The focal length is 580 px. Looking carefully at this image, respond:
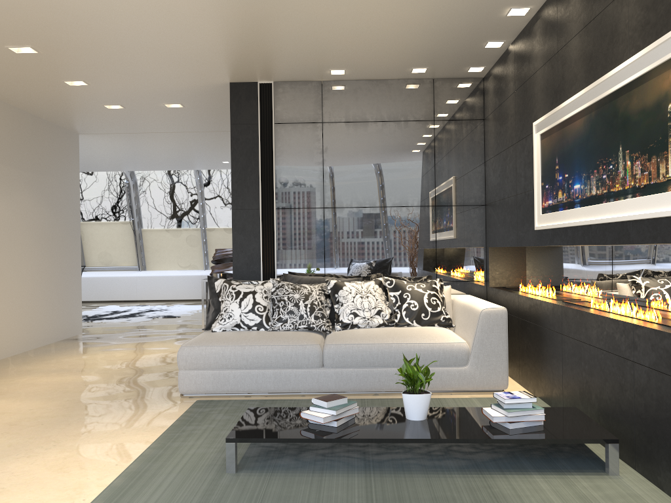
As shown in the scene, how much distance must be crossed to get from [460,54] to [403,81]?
85 cm

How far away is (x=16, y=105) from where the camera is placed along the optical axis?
6780 millimetres

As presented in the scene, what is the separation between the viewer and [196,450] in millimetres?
3359

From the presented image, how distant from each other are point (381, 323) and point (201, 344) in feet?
5.16

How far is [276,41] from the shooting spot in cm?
484

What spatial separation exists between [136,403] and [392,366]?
2000mm

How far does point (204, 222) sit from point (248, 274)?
26.9 feet

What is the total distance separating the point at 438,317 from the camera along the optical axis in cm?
526

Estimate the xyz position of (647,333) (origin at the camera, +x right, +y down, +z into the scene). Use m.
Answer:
(1.51, 0.40, 2.81)

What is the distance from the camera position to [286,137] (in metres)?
5.97

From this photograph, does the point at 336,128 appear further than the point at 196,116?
No

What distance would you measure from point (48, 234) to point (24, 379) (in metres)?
2.68

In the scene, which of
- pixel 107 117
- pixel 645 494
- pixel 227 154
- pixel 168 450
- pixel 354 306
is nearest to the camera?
pixel 645 494

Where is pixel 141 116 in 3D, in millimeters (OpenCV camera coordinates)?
(-2466, -1723, 7400)

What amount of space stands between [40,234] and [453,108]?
5.28 m

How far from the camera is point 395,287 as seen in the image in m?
5.41

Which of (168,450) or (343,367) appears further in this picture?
(343,367)

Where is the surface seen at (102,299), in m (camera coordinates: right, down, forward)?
(-5.47, 1.13, 13.64)

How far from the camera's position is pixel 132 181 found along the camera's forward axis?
44.0 feet

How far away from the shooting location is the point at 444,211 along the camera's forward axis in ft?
19.5

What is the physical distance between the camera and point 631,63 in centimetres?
289

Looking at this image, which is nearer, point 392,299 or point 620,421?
point 620,421

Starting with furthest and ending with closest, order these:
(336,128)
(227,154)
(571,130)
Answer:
(227,154) > (336,128) > (571,130)
